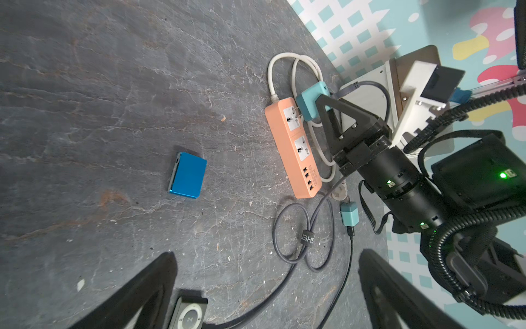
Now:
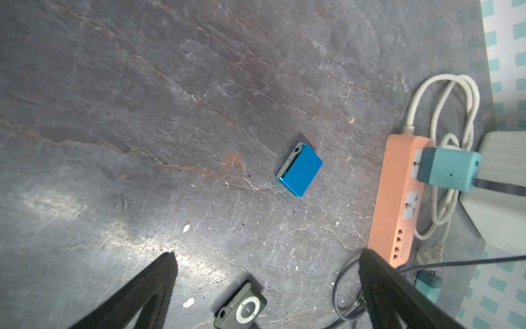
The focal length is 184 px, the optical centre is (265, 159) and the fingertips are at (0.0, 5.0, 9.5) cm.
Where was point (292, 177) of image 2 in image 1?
[180, 184]
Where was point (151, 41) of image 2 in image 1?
out of view
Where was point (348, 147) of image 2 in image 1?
[230, 139]
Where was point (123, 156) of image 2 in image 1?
out of view
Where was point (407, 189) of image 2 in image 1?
[293, 139]
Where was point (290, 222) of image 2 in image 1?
[203, 223]
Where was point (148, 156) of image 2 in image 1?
out of view
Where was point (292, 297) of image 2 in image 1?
[236, 285]
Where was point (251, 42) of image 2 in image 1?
[82, 88]
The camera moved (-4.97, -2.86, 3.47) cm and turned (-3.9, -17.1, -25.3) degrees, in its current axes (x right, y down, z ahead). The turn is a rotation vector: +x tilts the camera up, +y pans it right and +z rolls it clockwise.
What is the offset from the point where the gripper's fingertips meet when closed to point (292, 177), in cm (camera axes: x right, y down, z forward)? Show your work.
Match in image 1: (180, 184)
Lens distortion: small
Without the rotation = (180, 184) rotated by (3.9, 17.1, 25.3) degrees = (239, 146)
Shift in x = 239 - 292 = -53 px
Pixels from centre = 239 - 265 = -26 px
Depth = (focal length * move right - pixels from centre * move ahead) / shift = (184 * (-4.97) - (-26) * 3.47) / (-53) = (-914.48 - (-90.22)) / (-53) = -824.26 / (-53) = 15.6 cm
Right of the camera = (x - centre x) * depth / focal length = (292 - 265) * 15.6 / 184 = 2.3 cm
Down from the camera = (y - centre y) * depth / focal length = (177 - 159) * 15.6 / 184 = 1.5 cm
Offset = (right, down, depth) - fingertips = (2.3, 1.5, 15.6) - (0.0, 5.0, 9.5) = (2.3, -3.5, 6.1) cm
If I closed now, would that point be between the fingertips? no
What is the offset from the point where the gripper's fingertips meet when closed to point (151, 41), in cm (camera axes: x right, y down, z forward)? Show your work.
Match in image 1: out of view, so can't triangulate
Depth: about 10.9 cm
Right of the camera: about -6.8 cm
Down from the camera: about -6.6 cm
Offset = (right, down, depth) - fingertips = (-6.8, -6.6, 10.9) - (0.0, 5.0, 9.5) = (-6.8, -11.6, 1.4) cm
If I closed now, would that point be between the fingertips? no
